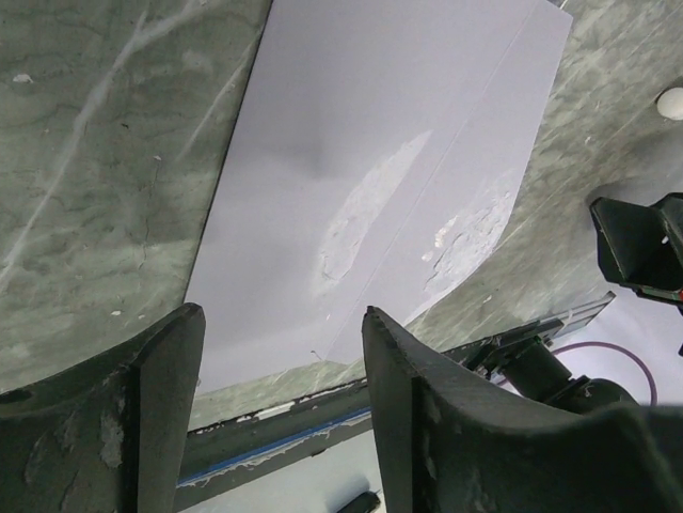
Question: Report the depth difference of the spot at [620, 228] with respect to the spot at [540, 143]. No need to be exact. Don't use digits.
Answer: Eleven centimetres

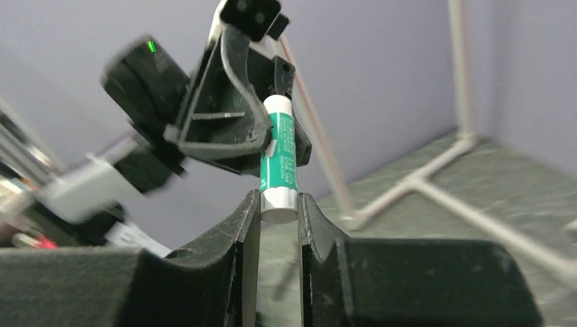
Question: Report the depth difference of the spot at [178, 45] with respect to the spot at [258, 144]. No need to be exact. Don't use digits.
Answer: Fifty centimetres

